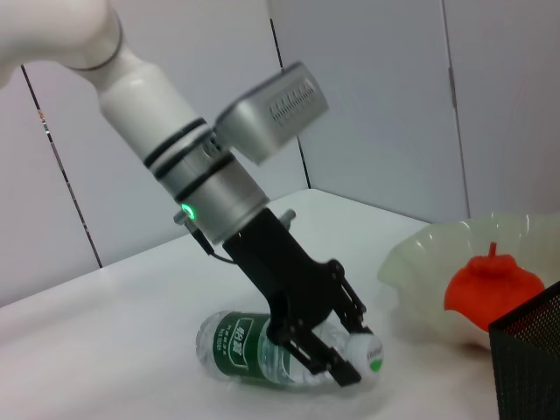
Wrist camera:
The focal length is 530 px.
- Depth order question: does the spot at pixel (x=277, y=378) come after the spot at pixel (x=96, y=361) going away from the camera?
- No
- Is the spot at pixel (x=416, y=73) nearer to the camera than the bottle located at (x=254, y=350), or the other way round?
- The bottle located at (x=254, y=350)
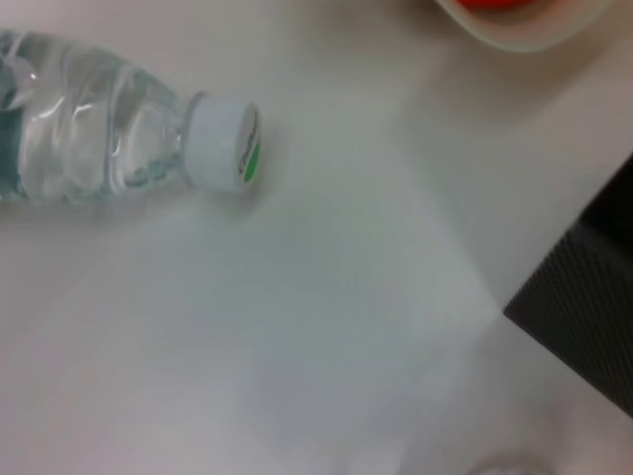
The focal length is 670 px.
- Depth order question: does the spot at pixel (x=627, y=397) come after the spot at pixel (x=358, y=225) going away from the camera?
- No
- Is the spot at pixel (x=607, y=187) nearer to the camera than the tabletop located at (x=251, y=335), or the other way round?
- The spot at pixel (x=607, y=187)
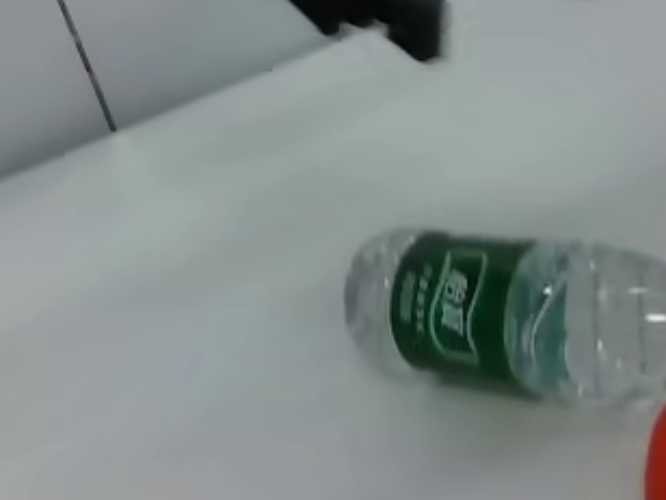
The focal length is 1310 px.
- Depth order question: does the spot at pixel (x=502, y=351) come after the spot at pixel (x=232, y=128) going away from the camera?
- No
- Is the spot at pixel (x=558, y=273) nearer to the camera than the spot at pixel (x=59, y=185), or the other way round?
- The spot at pixel (x=558, y=273)
